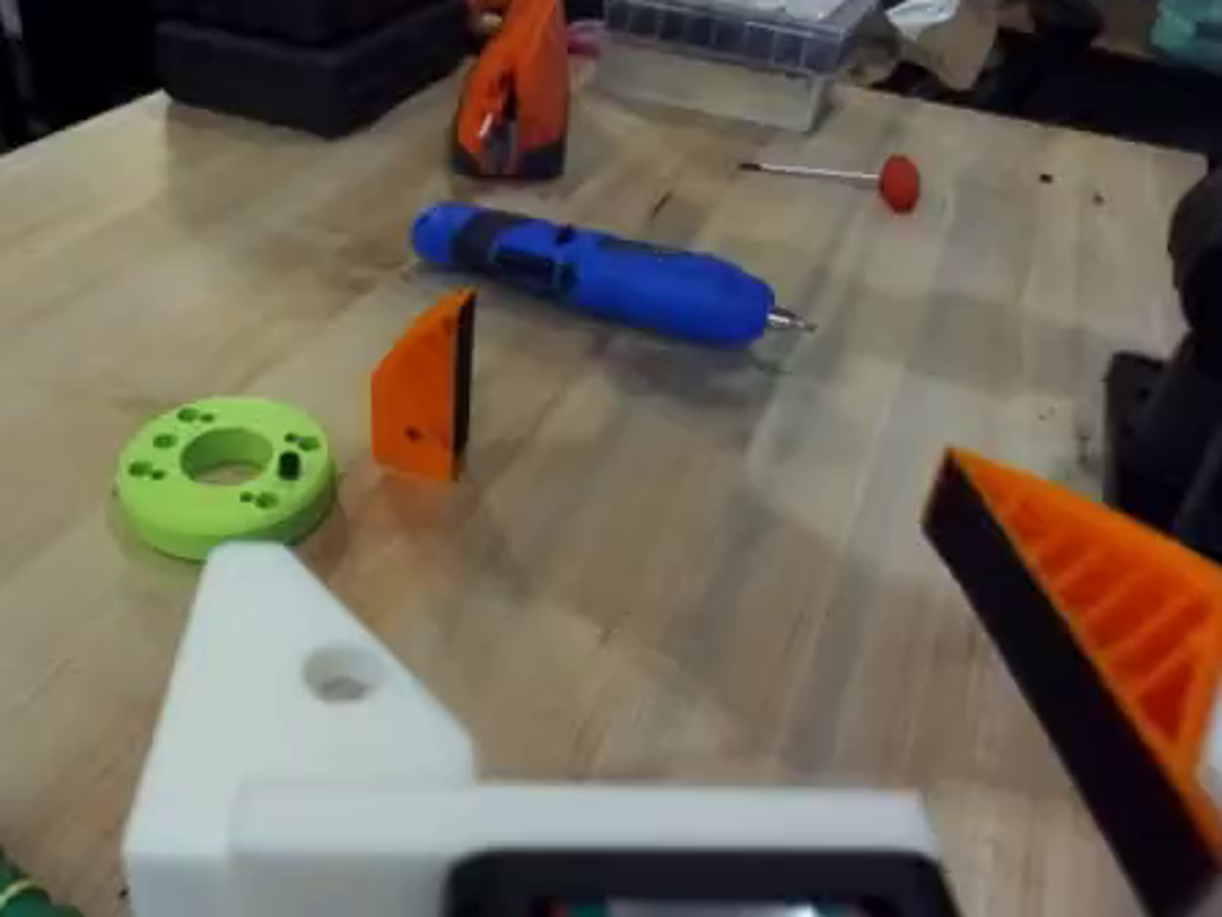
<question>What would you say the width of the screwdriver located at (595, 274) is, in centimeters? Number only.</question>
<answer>4.6</answer>
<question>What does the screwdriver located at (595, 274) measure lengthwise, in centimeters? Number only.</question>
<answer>22.2</answer>
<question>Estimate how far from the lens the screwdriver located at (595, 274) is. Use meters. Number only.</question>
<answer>0.528</answer>
